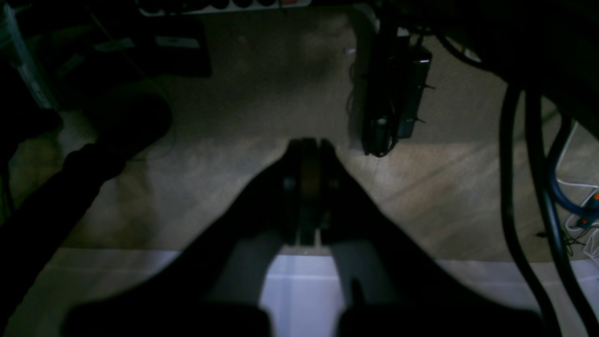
Operator: Which one is deeper in the image, the point at column 310, row 117 or the point at column 470, row 199?
Robot: It's the point at column 470, row 199.
Operator: Of the two, the point at column 302, row 293 and the point at column 468, row 157, which one is farther back?
Robot: The point at column 302, row 293 is farther.
Operator: What's the depth of the point at column 480, row 172 in this frame?
Robot: Close to 0.801 metres.
